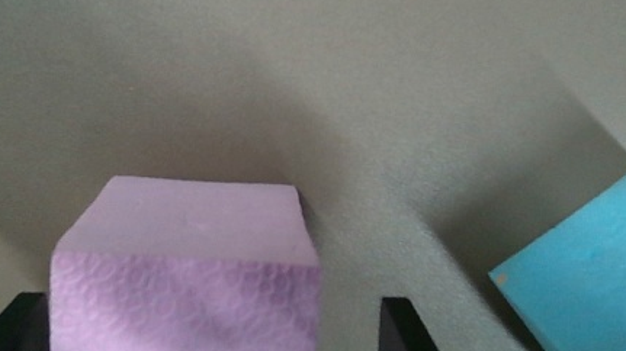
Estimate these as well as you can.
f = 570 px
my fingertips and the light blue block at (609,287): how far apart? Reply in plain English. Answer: Around 10.9 centimetres, I'd say.
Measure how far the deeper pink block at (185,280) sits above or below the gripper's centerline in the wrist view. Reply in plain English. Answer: Move 3.0 centimetres up.
